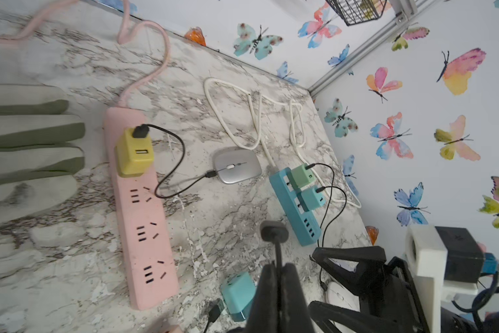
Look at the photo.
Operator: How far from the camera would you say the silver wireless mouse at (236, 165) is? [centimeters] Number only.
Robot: 41
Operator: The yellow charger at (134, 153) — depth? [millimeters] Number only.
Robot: 238
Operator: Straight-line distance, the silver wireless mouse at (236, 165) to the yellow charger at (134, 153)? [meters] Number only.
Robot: 0.19
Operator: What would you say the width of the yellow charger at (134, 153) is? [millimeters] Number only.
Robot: 44
